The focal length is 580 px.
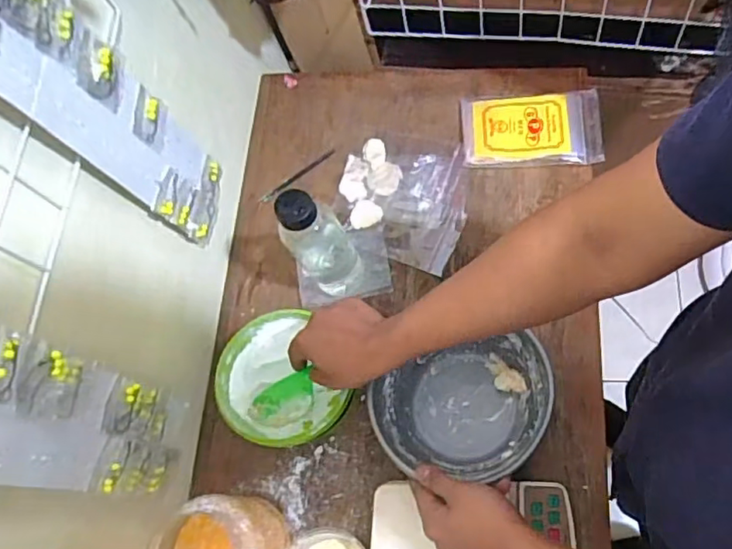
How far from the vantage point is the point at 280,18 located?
0.941 m

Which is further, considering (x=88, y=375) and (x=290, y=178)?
(x=290, y=178)

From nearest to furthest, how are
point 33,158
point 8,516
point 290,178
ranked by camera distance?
point 8,516 < point 33,158 < point 290,178

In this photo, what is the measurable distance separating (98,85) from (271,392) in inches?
13.43

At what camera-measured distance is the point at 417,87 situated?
885mm

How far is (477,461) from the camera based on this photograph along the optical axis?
654 millimetres

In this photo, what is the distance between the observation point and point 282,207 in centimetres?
63.5

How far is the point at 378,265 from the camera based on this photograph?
785 mm

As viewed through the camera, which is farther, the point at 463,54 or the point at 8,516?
the point at 463,54

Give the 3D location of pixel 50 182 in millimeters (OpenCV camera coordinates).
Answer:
(-253, -74, 552)

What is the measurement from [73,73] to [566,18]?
2.093 feet

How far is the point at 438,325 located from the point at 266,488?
0.352m

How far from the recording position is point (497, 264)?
1.421 ft

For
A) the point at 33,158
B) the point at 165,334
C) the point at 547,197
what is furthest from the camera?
the point at 547,197

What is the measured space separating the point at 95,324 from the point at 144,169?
15.6 centimetres

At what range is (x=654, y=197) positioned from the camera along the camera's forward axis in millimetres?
329

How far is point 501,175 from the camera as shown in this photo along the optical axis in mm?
795

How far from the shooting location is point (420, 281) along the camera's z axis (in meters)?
0.765

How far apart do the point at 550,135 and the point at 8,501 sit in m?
0.706

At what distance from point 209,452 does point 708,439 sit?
22.27 inches

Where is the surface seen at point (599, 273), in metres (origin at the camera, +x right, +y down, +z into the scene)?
(0.166, -0.001, 0.387)

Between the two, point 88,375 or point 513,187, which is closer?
point 88,375

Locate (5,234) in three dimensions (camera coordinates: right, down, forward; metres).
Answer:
(-0.261, -0.027, 0.500)
